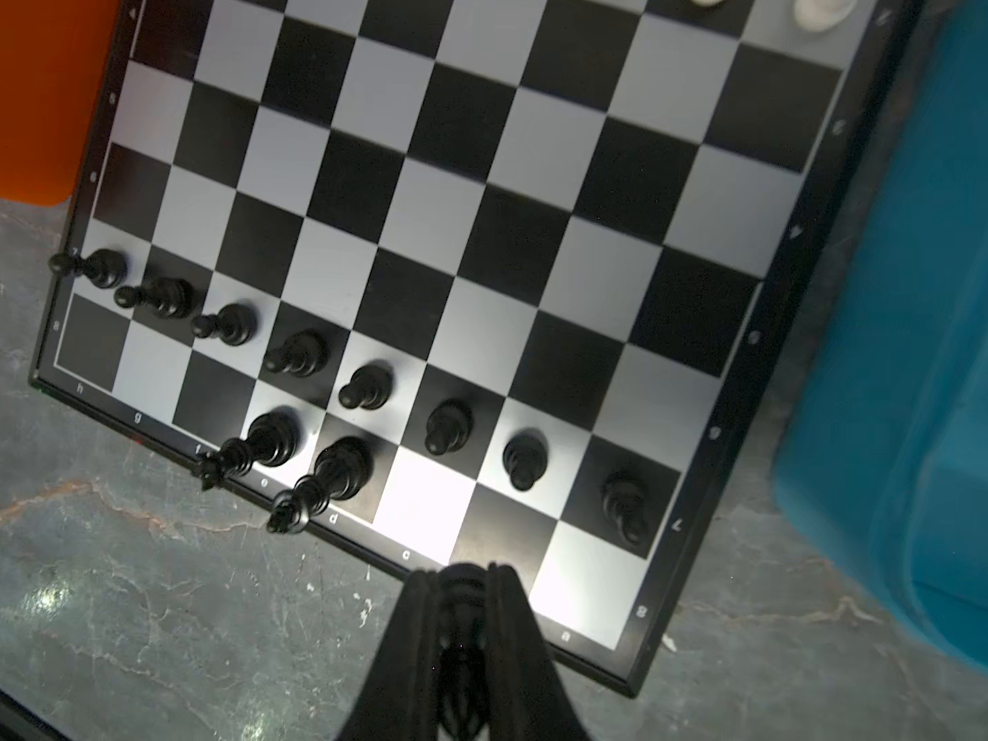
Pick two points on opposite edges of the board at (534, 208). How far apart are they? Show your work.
Physical size ~ 27.2 cm
Edges: (117, 39), (792, 313)
Size in the image = sqrt((792 - 117)**2 + (313 - 39)**2) = 728 px
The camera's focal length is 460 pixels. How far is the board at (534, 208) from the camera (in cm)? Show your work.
Depth = focal length * physical size / size in the image = 460 * 27.2 / 728 = 17.2 cm
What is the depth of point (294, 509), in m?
0.139
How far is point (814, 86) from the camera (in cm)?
14.2
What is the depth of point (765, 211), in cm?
14.6
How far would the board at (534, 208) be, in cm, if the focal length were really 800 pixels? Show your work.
Depth = focal length * physical size / size in the image = 800 * 27.2 / 728 = 29.9 cm
